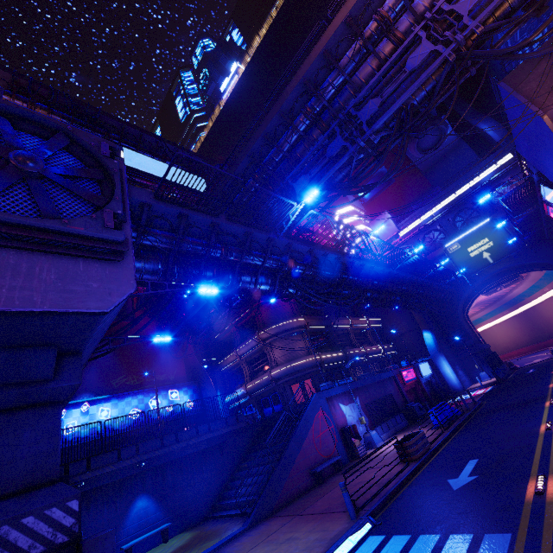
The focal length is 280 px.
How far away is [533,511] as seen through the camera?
6.75 m

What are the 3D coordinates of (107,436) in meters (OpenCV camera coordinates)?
(-13.14, 12.46, 21.50)

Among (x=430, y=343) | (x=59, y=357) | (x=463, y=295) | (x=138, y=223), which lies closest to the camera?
(x=59, y=357)

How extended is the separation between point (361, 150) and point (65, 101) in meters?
40.6

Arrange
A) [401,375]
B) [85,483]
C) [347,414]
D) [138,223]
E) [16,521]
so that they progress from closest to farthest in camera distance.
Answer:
1. [16,521]
2. [138,223]
3. [85,483]
4. [347,414]
5. [401,375]

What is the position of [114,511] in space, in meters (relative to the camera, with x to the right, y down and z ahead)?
(-8.67, 12.55, 14.80)

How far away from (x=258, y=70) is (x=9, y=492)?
77.7 m

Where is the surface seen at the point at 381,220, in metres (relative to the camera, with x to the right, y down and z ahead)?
(19.77, -10.49, 52.06)

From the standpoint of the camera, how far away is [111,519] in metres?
14.5

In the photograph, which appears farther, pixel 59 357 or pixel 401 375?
pixel 401 375

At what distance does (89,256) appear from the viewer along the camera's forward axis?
7031 millimetres

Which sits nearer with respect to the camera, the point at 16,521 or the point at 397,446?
the point at 16,521

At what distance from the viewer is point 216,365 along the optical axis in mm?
37750

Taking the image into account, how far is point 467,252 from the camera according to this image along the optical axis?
39750mm

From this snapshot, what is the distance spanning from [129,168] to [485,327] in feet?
269

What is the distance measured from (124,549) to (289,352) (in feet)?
66.4

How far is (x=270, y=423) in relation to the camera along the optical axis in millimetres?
22219

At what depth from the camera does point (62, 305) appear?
6.29 m

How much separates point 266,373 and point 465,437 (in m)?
19.8

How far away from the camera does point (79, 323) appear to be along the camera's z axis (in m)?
6.98

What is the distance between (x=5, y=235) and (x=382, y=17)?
1690 centimetres

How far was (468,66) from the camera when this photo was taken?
1225 centimetres

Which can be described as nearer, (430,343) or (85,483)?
(85,483)
